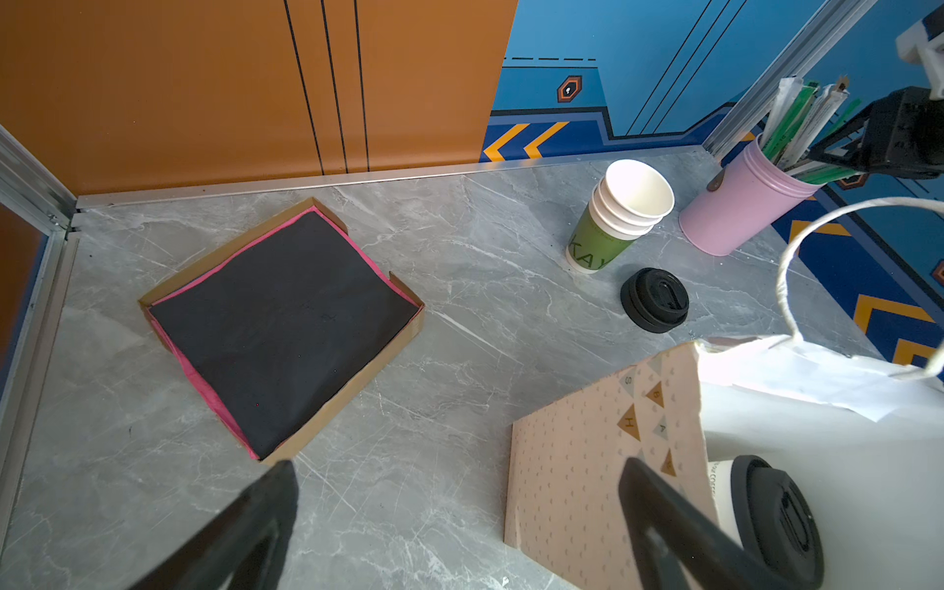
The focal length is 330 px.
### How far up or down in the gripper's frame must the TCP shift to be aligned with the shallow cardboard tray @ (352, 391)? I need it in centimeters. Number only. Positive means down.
15.9

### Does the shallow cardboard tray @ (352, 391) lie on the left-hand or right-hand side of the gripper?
left

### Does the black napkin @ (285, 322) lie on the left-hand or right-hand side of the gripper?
left

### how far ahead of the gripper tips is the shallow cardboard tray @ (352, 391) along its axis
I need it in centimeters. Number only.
20.3

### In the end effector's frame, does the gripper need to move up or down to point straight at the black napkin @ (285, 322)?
down

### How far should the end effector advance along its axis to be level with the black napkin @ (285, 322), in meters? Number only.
0.240

